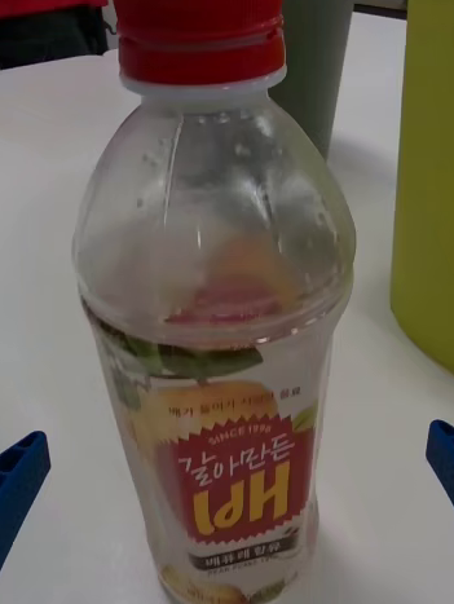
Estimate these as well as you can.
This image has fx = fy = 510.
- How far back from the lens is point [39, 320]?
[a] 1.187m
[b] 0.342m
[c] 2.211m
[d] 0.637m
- [b] 0.342m
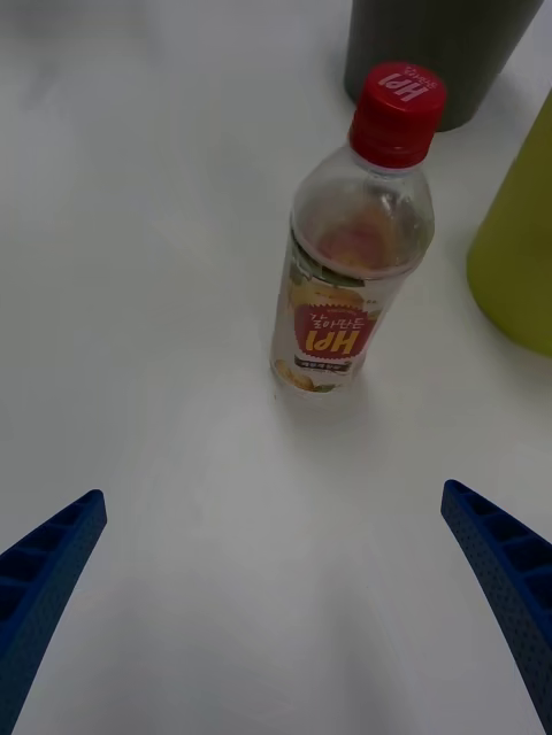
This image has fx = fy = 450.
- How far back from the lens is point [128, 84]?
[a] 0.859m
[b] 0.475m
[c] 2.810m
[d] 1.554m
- [b] 0.475m
